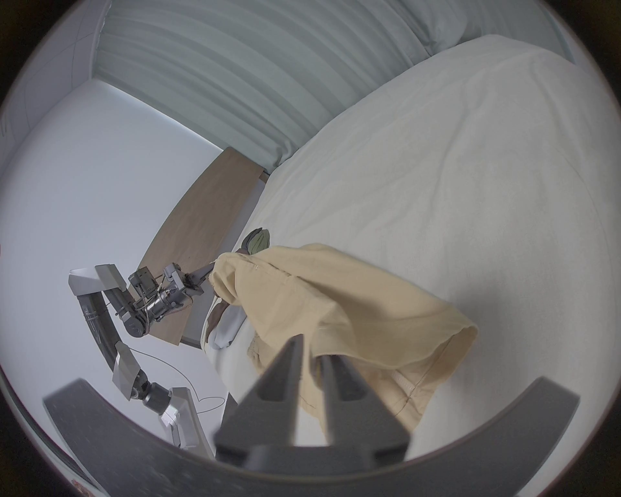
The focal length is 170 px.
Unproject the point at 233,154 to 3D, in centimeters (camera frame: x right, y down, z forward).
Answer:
(-66.7, -81.3, 125.6)

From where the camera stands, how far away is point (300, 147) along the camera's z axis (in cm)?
120.7

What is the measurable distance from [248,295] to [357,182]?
1.104 feet

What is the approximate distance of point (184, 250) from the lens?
34.94 inches

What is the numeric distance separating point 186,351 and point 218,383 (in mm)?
340

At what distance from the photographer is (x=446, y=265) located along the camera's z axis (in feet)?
0.516

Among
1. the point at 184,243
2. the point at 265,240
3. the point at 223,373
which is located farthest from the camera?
the point at 184,243

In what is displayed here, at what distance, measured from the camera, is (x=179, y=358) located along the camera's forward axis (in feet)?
2.403

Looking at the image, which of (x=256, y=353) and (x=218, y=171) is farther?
(x=218, y=171)

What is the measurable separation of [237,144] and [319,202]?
120.1 centimetres

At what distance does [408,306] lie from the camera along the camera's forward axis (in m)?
0.151

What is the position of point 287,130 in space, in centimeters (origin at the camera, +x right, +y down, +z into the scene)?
(-17.4, -89.5, 109.8)

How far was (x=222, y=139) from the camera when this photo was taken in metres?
1.141

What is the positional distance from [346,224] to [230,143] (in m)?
1.395

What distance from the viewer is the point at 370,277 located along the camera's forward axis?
187 mm

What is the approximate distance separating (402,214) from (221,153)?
1.505 m

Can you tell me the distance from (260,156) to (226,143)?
1.068 feet

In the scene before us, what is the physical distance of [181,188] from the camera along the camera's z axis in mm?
1006

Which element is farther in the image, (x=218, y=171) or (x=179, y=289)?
(x=218, y=171)

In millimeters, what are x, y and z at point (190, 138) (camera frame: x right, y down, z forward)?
(-1036, -963, 1097)

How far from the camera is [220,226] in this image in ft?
3.511

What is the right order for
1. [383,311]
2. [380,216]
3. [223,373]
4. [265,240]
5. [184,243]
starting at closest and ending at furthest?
1. [383,311]
2. [380,216]
3. [223,373]
4. [265,240]
5. [184,243]

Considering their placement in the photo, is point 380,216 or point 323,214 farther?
point 323,214
